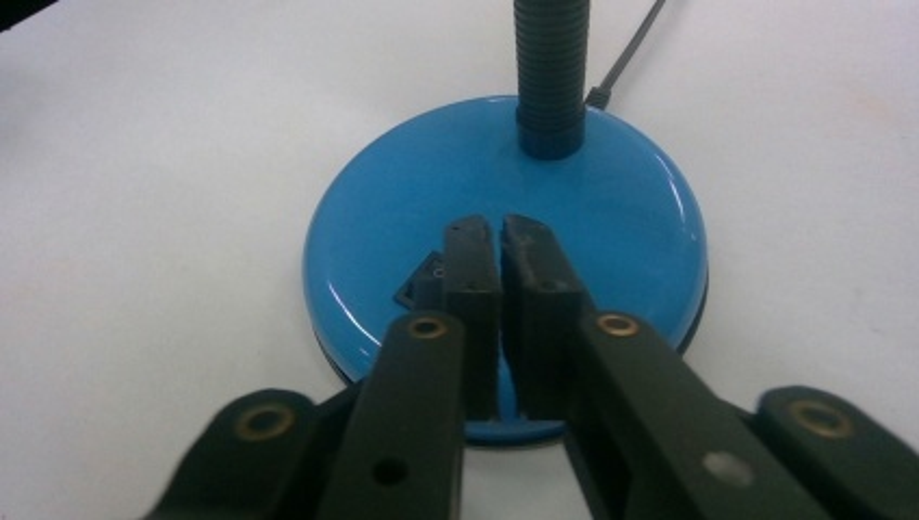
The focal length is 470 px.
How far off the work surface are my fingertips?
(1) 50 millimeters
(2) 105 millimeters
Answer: (1) 50 millimeters
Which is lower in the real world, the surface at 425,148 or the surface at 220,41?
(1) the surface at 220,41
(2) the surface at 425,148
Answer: (1) the surface at 220,41
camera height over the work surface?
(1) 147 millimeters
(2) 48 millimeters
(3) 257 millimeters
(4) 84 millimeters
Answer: (1) 147 millimeters
